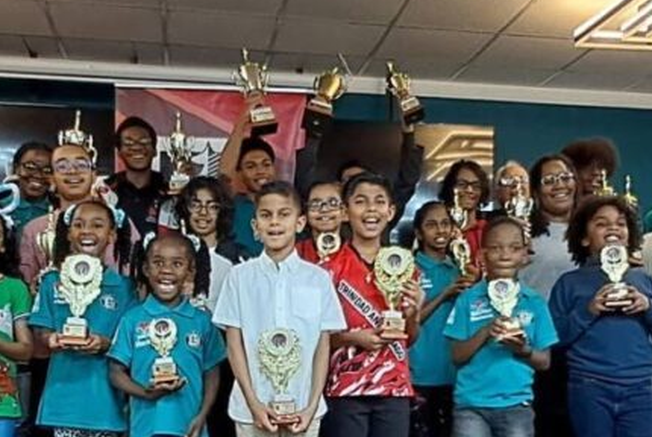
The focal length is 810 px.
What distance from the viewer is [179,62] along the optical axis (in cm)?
620

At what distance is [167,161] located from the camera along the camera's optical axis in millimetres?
4576

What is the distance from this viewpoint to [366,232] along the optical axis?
2.72 m

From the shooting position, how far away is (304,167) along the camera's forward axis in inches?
146

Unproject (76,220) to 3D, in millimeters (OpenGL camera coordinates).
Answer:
(-845, -12, -2747)

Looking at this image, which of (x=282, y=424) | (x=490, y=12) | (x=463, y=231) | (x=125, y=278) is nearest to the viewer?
(x=282, y=424)

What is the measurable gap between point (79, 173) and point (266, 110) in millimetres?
873

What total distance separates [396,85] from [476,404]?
5.97 ft

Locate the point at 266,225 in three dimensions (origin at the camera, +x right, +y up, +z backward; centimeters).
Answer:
(-19, -3, -256)

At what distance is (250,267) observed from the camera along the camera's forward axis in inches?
99.8

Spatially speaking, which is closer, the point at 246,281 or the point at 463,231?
the point at 246,281

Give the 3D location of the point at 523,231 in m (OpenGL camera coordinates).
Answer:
(0.68, -0.05, -2.83)

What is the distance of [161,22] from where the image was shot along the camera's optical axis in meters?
5.40

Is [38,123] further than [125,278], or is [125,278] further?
[38,123]

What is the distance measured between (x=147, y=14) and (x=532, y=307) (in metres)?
3.50

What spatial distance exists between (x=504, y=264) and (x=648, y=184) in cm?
479

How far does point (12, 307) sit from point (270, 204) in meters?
0.91

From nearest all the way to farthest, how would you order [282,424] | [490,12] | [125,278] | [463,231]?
[282,424], [125,278], [463,231], [490,12]

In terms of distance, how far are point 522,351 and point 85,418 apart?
4.77 feet

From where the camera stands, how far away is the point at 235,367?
247 cm

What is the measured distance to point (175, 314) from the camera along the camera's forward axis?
2644 millimetres

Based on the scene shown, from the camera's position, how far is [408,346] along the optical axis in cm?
272
